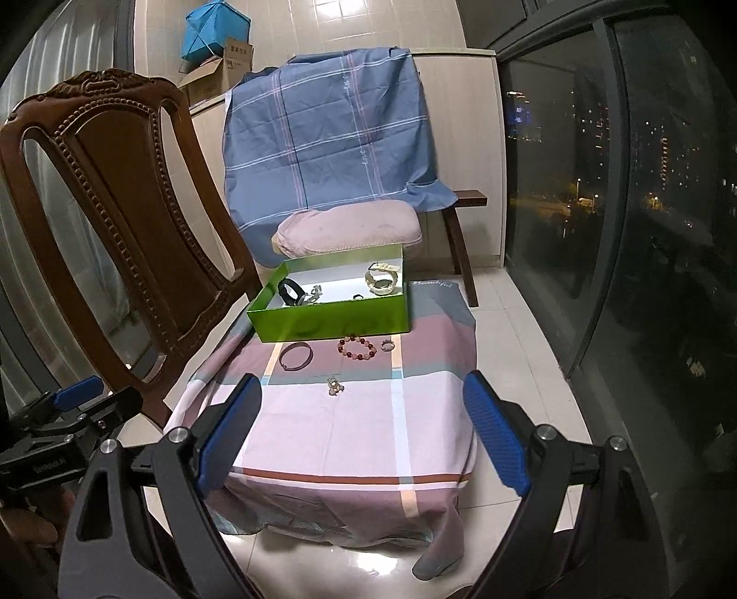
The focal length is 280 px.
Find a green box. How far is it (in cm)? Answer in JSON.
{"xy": [374, 314], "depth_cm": 44.3}
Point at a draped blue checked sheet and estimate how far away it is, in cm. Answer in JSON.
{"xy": [331, 130], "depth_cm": 106.9}
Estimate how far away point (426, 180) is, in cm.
113.9
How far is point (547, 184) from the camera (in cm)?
82.8
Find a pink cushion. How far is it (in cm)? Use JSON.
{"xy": [380, 221], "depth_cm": 72.7}
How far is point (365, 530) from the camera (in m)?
0.288
